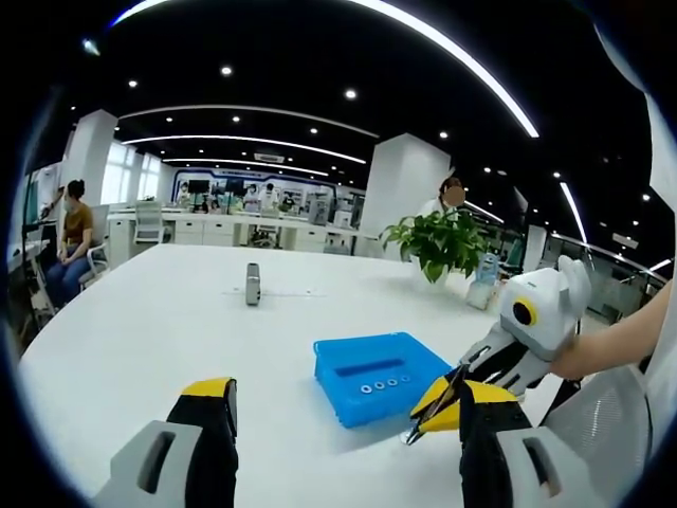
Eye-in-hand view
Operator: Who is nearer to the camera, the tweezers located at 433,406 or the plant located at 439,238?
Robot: tweezers
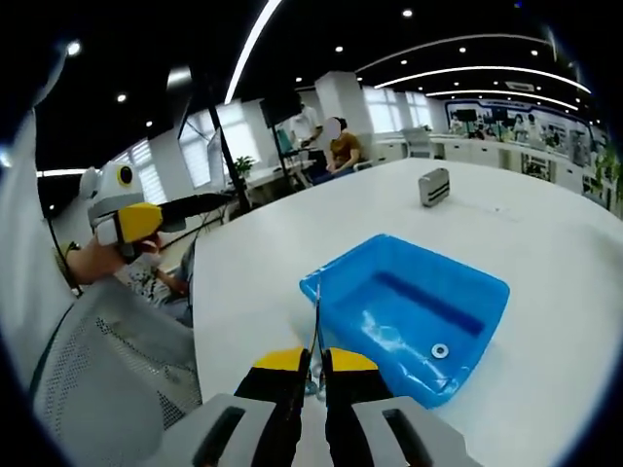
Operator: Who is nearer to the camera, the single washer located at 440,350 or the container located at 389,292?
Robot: single washer
